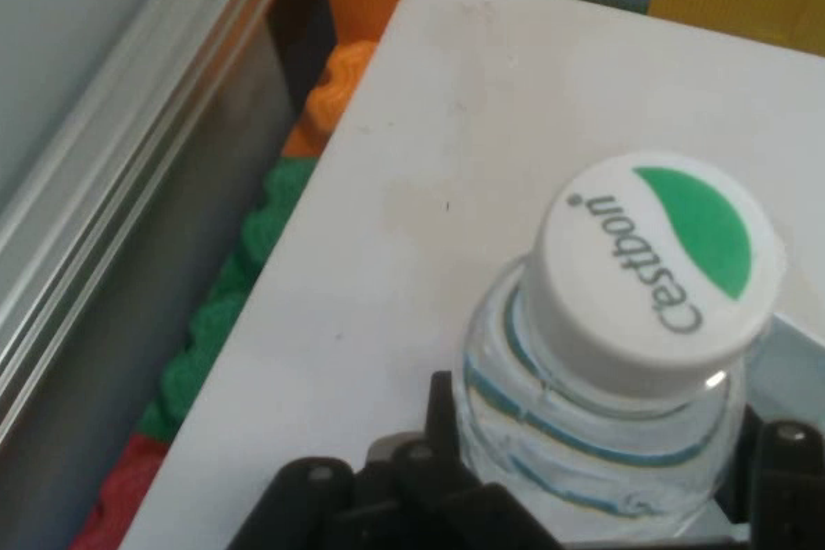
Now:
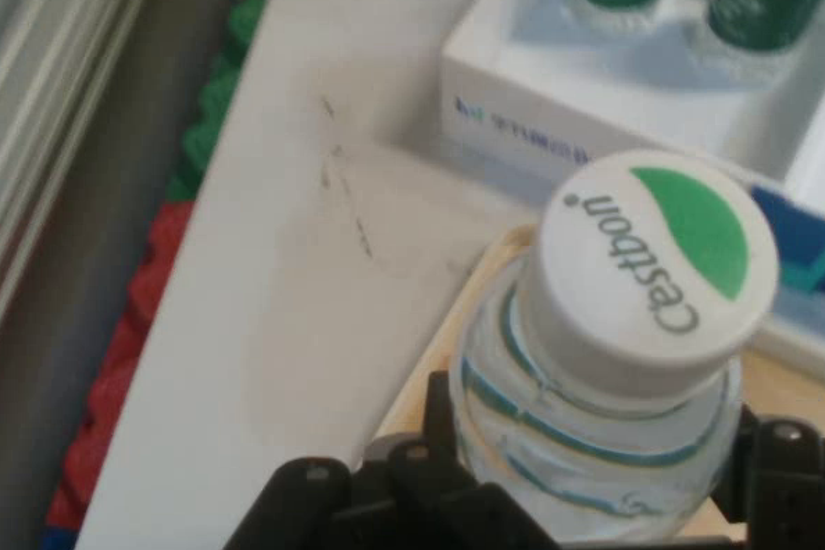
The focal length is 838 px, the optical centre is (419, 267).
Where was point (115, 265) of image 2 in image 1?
[75, 484]
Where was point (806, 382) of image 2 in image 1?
out of view
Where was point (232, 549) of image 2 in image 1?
on the gripper
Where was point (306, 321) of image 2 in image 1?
out of view
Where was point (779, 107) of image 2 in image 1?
out of view
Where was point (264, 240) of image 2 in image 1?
out of view
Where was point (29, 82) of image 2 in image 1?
out of view
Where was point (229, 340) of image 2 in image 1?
out of view
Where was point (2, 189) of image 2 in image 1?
out of view
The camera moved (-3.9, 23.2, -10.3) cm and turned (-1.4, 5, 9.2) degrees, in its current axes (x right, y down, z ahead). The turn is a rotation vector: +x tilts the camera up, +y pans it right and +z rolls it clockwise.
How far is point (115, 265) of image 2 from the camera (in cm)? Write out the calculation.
In image 1: (75, 484)
Lens distortion: small
Corrected for the turn = (75, 484) rotated by (1.4, -5, -9.2) degrees = (29, 530)
Shift in y = 530 - 265 = 265 px
Pixels from centre = 530 - 267 = 263 px
Depth = (focal length * move down - pixels from centre * move ahead) / shift = (838 * 23.2 - 263 * (-10.3)) / 265 = (19441.6 - (-2708.9)) / 265 = 22150.5 / 265 = 83.6 cm
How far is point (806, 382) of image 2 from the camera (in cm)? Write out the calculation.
In image 1: out of view, so can't triangulate
Depth ~ 45.0 cm
